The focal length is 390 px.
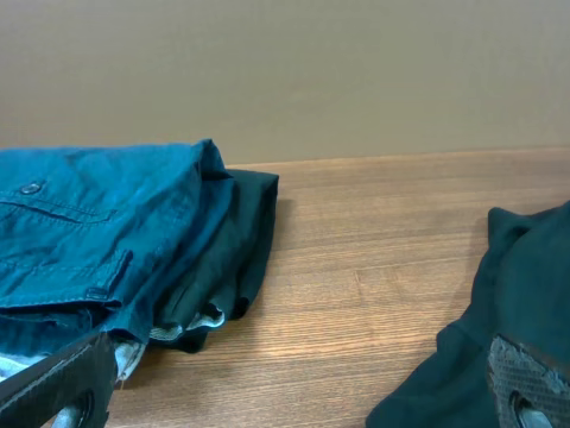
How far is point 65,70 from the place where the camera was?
1.778 ft

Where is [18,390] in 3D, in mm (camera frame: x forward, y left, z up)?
(67, 45, -30)

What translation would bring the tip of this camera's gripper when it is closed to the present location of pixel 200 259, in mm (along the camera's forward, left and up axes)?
(214, 71, -2)

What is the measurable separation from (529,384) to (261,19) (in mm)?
529

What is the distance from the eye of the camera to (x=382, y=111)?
580 millimetres

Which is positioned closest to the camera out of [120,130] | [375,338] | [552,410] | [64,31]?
[552,410]

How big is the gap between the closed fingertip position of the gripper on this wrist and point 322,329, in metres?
0.233

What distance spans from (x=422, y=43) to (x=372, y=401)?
47.4 centimetres

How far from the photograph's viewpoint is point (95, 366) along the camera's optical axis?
0.291 feet

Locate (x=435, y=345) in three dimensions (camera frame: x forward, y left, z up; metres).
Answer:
(0.296, -0.118, -0.103)

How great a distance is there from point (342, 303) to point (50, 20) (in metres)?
0.510

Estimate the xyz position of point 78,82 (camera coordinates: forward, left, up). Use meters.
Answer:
(0.551, 0.287, 0.183)

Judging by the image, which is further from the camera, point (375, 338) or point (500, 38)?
point (500, 38)

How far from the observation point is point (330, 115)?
1.912 ft

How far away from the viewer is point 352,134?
1.968 feet

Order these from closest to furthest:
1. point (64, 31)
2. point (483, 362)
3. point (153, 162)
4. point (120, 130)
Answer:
point (483, 362) < point (153, 162) < point (64, 31) < point (120, 130)

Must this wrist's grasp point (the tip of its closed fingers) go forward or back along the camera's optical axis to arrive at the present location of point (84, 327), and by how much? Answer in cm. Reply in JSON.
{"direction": "forward", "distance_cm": 14.4}

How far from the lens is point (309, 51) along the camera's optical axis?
1.748ft

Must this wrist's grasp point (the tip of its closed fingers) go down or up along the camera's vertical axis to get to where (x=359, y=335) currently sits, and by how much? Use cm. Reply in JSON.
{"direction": "down", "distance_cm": 6.5}

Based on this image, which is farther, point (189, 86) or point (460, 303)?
point (189, 86)

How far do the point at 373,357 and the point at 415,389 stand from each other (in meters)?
0.040

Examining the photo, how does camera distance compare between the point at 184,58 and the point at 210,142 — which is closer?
the point at 210,142

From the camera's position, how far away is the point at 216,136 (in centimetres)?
59.6

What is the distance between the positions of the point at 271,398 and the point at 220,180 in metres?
0.216

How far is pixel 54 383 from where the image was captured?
0.245 ft

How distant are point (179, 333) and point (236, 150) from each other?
392mm

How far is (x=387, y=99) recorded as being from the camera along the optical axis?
22.43 inches
